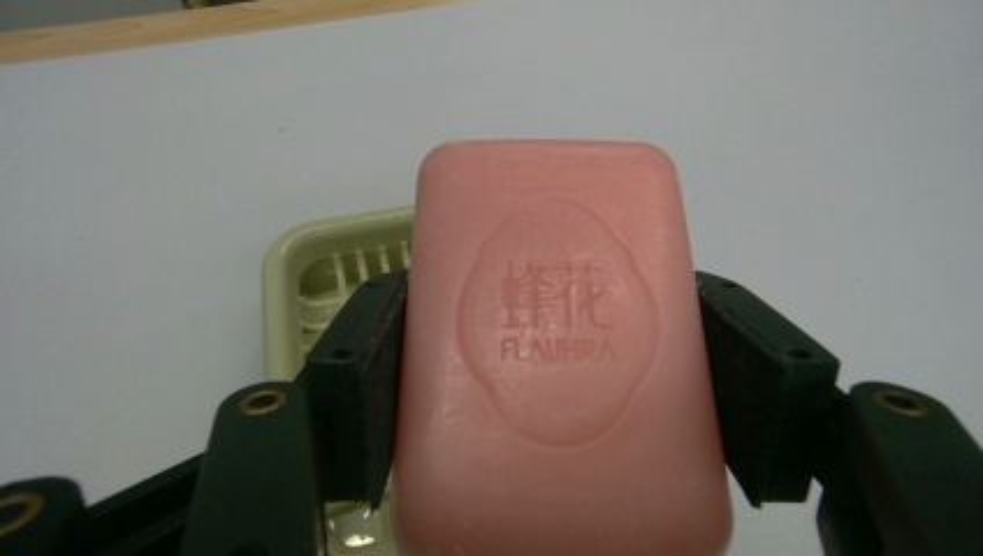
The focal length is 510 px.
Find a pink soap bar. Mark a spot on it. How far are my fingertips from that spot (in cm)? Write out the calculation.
Where the fingertips would meet: pixel (534, 311), depth ≈ 11.4 cm
Pink soap bar: pixel (562, 457), depth ≈ 6.8 cm
Ahead = object depth - fingertip depth = 6.8 - 11.4 = -4.6 cm
Right of the fingertips ≈ 0.0 cm
Down from the fingertips ≈ 1.7 cm
Distance = sqrt(ahead^2 + right^2 + down^2) = sqrt((-4.6)^2 + 0.0^2 + 1.7^2) = 4.9 cm
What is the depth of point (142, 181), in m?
0.23
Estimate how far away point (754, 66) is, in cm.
31.4
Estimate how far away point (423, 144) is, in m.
0.26
